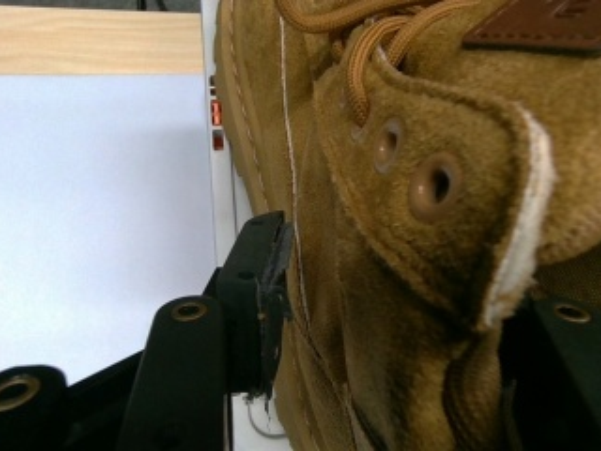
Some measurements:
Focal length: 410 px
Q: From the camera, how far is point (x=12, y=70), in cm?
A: 34.7 centimeters
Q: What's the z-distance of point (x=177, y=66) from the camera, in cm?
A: 36.7 centimeters
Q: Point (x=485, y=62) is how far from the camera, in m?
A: 0.074 meters
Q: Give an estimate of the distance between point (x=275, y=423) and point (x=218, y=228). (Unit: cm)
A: 8.9 centimeters
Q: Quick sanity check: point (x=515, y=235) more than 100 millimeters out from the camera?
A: no
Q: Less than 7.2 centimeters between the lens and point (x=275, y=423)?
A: no
